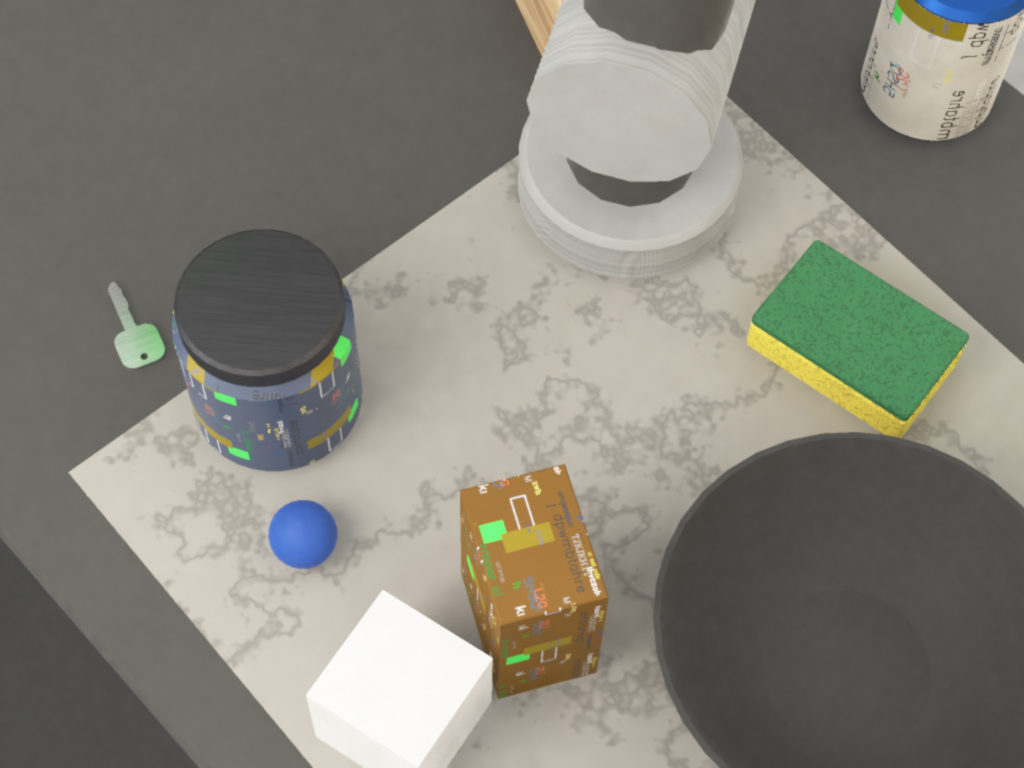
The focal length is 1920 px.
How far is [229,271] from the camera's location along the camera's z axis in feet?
2.928

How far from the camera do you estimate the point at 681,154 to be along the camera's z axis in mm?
914

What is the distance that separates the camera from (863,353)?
3.154 ft

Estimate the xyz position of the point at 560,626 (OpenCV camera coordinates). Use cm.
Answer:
(2.1, 10.6, 84.0)

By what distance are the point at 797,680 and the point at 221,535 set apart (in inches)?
11.27

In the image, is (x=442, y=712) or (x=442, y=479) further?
(x=442, y=479)

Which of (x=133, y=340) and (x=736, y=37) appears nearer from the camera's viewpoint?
(x=736, y=37)

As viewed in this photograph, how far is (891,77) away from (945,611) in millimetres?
292

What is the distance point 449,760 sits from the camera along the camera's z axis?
88.6 cm

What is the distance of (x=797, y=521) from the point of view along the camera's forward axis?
3.031 feet

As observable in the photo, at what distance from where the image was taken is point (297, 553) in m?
0.909

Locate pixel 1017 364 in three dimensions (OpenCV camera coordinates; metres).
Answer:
(0.261, -0.010, 0.993)

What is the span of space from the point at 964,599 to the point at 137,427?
415mm

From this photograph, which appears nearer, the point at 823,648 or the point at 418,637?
the point at 418,637

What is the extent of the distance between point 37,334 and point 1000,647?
50.4 centimetres

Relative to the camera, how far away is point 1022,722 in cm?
86.6

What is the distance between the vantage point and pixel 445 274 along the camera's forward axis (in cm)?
101.2
